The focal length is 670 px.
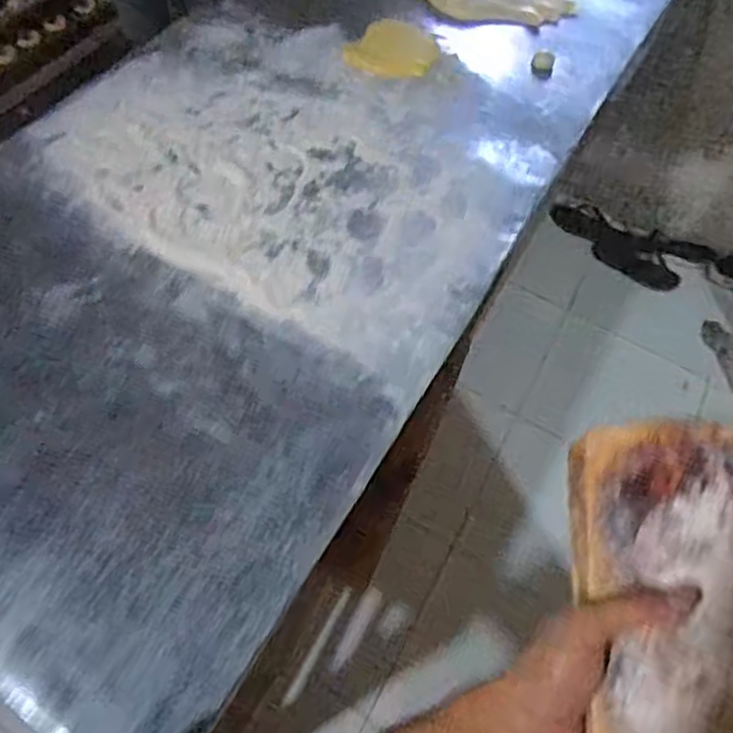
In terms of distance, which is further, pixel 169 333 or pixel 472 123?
pixel 472 123

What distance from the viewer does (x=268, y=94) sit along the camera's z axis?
3.063ft

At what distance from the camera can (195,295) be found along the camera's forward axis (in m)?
0.74

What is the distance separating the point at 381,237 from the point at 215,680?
510 mm

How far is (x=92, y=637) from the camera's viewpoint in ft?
1.82

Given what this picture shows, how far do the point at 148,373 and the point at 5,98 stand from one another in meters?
1.61

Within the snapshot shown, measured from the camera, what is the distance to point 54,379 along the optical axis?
65.5cm

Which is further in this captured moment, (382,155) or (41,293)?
(382,155)

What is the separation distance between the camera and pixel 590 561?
0.44m

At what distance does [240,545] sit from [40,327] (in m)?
0.31

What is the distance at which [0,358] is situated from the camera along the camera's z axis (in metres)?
0.65

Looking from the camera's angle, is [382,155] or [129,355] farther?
[382,155]

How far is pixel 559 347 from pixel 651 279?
1.059 feet

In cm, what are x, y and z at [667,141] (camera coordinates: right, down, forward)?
(82.1, -63.2, 194.8)

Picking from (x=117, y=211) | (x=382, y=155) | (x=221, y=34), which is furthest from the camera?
(x=221, y=34)

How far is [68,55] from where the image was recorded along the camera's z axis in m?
1.92

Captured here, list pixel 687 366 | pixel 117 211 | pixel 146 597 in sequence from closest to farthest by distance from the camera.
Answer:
pixel 146 597, pixel 117 211, pixel 687 366

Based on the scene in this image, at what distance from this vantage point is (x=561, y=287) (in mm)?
2152

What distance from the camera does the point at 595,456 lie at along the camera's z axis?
1.506 feet

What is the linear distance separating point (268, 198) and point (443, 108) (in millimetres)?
318

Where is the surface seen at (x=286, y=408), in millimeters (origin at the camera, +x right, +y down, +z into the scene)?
(-86, 41, 684)

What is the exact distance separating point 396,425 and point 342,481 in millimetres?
80

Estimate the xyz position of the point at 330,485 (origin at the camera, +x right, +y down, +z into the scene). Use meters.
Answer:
(-0.039, 0.112, 0.658)
